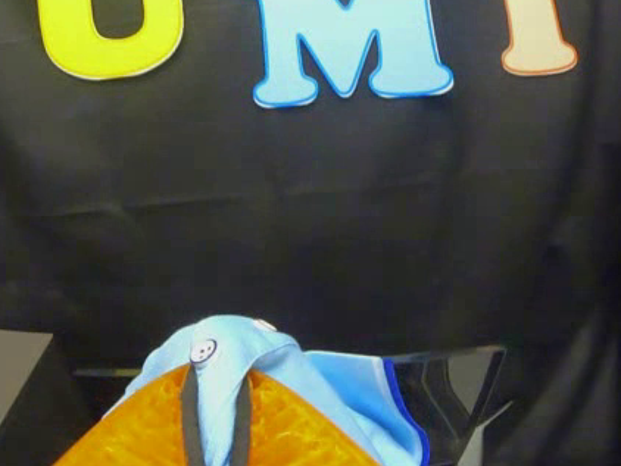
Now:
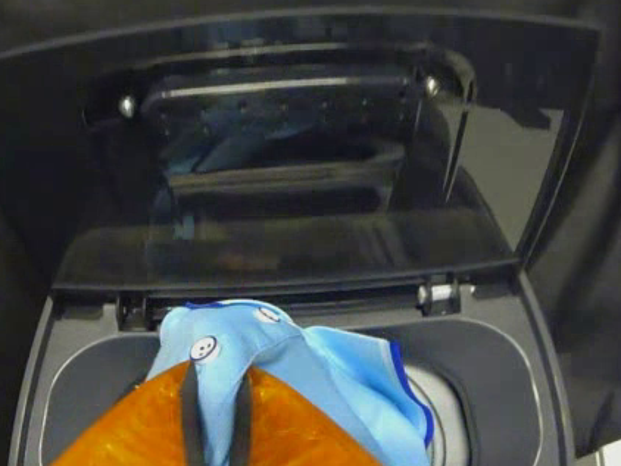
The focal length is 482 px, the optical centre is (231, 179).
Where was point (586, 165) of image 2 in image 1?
[563, 347]
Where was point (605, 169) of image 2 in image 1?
[580, 350]
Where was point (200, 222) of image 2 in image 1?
hidden
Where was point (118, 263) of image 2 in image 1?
out of view
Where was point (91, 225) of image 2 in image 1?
hidden
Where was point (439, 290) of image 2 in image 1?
out of view
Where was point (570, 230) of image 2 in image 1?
[551, 403]
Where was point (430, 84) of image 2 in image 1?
hidden
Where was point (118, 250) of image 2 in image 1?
out of view
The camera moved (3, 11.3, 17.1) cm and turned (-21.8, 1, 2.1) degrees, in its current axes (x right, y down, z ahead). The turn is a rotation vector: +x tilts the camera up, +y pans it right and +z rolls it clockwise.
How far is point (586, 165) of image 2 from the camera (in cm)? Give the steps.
In image 1: (563, 347)
Lens distortion: too large to triangulate
Depth by eye ≈ 89.0 cm
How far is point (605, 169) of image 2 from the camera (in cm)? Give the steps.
In image 1: (580, 350)
Lens distortion: too large to triangulate
Depth by eye ≈ 83.7 cm
